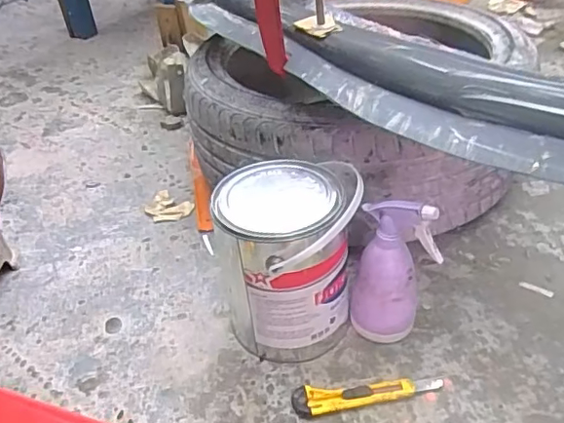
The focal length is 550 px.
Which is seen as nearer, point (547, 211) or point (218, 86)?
point (218, 86)

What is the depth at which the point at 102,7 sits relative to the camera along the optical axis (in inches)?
89.74

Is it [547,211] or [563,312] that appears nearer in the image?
[563,312]

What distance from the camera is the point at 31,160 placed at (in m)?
1.202

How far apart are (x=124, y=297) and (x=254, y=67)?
0.471m

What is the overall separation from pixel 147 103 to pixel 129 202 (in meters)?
0.423

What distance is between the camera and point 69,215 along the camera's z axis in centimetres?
103.1

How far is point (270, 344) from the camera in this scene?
69.8cm

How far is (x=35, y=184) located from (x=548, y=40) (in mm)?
1339

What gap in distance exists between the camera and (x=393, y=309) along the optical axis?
69.4 centimetres

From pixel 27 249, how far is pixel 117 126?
1.438ft

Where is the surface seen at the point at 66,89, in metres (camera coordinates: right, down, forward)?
(-0.600, -0.341, 1.505)

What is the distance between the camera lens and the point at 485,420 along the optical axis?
639 millimetres

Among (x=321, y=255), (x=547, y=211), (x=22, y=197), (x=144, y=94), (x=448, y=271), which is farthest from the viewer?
(x=144, y=94)

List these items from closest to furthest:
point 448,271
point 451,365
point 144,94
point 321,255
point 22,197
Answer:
1. point 321,255
2. point 451,365
3. point 448,271
4. point 22,197
5. point 144,94

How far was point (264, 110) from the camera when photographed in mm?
784

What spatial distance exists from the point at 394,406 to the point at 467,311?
18.8 cm

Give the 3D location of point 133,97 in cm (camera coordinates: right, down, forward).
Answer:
(-38.8, -29.7, 142.0)

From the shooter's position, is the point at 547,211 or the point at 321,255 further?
the point at 547,211

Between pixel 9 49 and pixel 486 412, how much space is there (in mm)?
1879

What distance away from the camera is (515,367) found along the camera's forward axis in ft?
2.271

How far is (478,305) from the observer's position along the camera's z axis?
77.5 cm

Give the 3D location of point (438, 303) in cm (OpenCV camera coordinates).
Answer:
(21.8, 12.8, 78.2)
